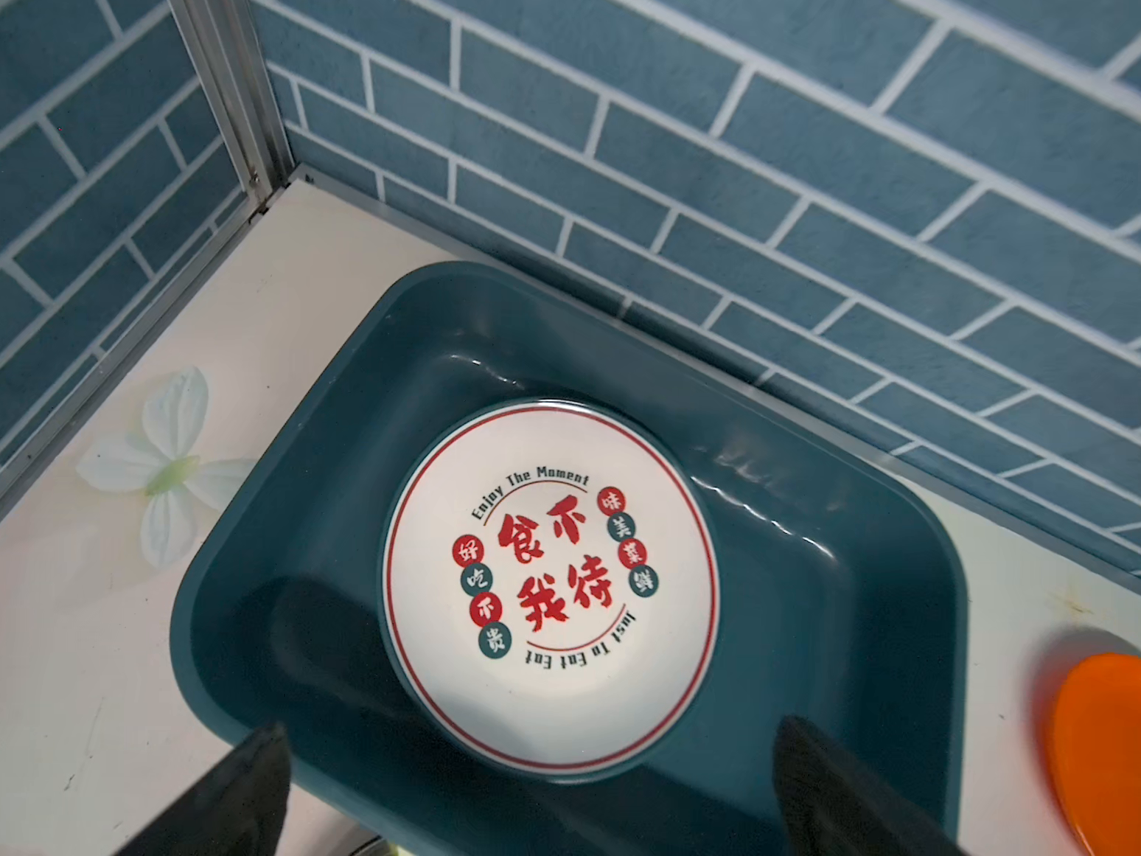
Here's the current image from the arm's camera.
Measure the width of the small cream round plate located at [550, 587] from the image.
18.9 centimeters
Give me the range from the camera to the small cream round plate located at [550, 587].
28.7 centimeters
